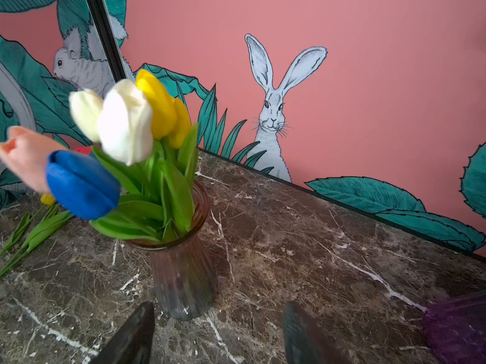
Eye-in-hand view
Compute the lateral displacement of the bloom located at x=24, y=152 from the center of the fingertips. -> left: 11.6 cm
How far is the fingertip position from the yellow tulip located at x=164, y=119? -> 12.6 cm
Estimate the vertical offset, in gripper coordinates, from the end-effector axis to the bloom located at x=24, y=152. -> up: 5.1 cm
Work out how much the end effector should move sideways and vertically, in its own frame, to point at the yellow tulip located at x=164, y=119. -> left: 4.1 cm and up: 6.2 cm
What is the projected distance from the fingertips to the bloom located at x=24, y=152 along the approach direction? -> 5.7 cm
